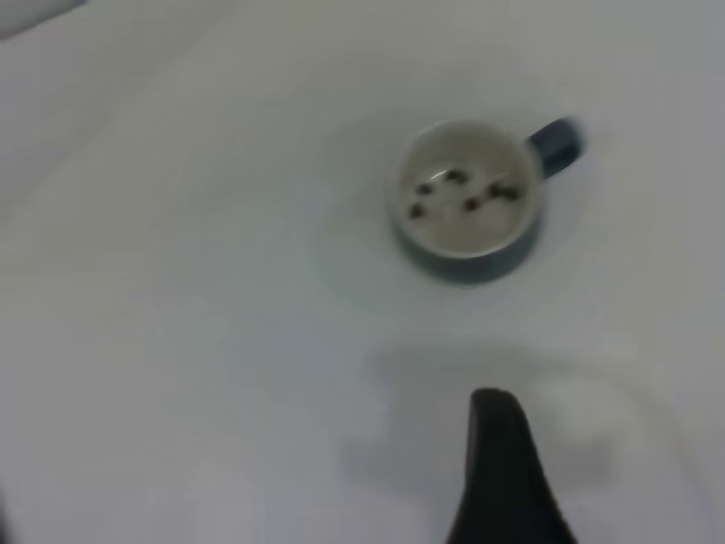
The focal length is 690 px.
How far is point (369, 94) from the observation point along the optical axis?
1.434 ft

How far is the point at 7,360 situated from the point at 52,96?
0.180 meters

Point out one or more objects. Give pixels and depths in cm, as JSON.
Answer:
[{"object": "grey cup", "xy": [467, 243], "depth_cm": 40.1}]

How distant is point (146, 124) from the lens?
46.0 centimetres

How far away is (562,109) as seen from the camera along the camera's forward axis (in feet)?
1.356

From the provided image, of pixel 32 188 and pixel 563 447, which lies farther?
pixel 32 188

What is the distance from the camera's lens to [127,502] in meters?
0.425

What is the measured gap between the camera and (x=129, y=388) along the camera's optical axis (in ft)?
1.421

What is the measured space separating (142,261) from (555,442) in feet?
0.898

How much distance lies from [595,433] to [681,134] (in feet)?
0.576

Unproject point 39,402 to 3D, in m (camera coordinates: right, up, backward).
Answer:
(-0.209, -0.077, -0.442)

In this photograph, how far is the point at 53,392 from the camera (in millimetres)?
442

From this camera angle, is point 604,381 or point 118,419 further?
point 118,419

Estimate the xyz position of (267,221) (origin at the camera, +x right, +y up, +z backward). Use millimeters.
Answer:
(-64, 37, -432)

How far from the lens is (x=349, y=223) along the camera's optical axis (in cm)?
42.3

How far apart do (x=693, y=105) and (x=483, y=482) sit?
36.9 centimetres

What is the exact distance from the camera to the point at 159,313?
0.436m

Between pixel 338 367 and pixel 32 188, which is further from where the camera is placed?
pixel 32 188
